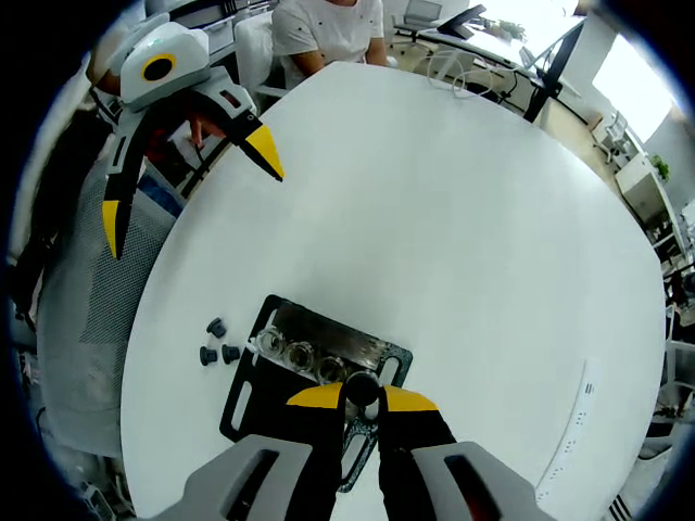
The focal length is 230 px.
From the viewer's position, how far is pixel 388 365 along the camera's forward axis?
179mm

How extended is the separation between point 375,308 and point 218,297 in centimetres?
15.3

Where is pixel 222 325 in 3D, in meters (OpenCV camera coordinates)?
(-0.129, 0.048, 0.186)

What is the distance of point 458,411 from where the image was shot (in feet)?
0.549

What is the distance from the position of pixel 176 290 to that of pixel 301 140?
9.51 inches

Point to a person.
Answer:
(327, 26)

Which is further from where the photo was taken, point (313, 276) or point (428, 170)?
point (428, 170)

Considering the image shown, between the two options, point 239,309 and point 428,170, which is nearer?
point 239,309

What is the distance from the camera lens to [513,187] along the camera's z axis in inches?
9.65

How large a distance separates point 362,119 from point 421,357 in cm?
31.0

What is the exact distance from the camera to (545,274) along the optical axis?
0.208 m

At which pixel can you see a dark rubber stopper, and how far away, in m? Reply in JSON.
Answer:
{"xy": [361, 386], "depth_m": 0.111}

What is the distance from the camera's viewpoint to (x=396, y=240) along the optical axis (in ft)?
0.710

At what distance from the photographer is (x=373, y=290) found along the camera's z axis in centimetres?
20.1

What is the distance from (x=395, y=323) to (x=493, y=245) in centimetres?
13.7

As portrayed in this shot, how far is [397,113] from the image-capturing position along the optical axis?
28.3 cm

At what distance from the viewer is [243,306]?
7.68 inches

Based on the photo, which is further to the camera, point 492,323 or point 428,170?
point 428,170

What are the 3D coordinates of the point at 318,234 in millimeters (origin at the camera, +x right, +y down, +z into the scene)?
(-39, -38, 217)
